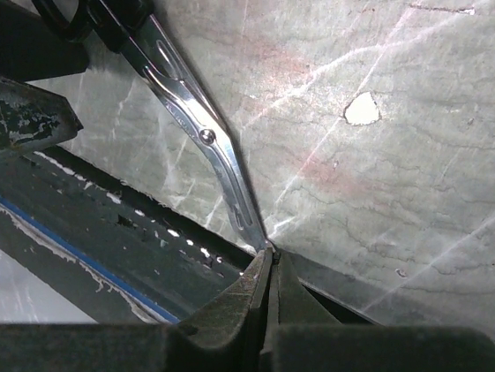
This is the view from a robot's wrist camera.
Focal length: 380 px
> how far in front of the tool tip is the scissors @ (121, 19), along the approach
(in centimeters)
approx. 5.7 centimeters
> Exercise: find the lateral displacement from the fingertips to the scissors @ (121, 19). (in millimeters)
54 millimeters left
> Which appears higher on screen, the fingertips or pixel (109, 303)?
the fingertips
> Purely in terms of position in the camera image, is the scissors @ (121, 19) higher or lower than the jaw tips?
higher
